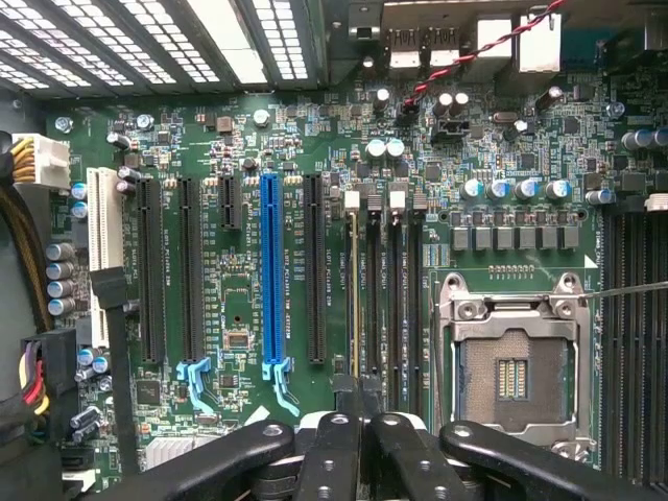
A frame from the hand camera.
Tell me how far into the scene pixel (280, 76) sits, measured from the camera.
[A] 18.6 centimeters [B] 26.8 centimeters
A
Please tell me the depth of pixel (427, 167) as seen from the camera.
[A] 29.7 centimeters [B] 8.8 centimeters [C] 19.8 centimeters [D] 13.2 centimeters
C
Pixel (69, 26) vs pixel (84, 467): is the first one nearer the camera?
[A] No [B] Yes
B
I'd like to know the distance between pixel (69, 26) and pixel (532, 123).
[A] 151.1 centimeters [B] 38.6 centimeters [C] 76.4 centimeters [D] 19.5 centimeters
D
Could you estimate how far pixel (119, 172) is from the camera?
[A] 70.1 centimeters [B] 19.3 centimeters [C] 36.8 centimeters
B
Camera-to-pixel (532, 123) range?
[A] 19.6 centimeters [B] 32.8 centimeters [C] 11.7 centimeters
A
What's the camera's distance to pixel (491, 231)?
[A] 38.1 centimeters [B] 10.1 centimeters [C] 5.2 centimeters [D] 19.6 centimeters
D
